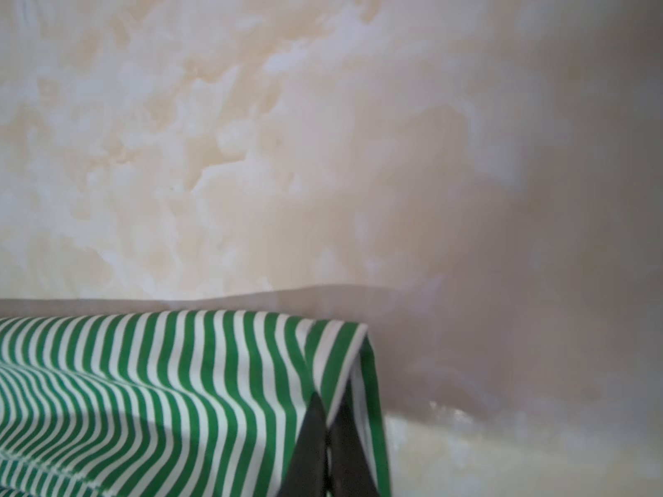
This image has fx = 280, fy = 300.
Ranking the point at (220, 336) and the point at (655, 225) by distance from the camera, which comes out farther?
The point at (220, 336)
What's the camera's distance to the point at (235, 221) (cm)?
Around 10.4 centimetres
Work out how far the point at (175, 401) is from the camera's viewpoint. Answer in cm.
Around 12.1 centimetres
The point at (231, 191) — depth (cm)?
Around 10.2 centimetres
Determine the distance from the point at (655, 225) to the point at (198, 332). Answer in cm.
Around 14.6 centimetres
Any idea how far the point at (235, 221) is from the point at (175, 401) (cm)?
Around 8.2 centimetres
How far away from the viewer does the point at (175, 290) sit (cm)?
Around 11.6 centimetres
Depth reading at the point at (198, 332) (cm)?
Around 11.1 centimetres
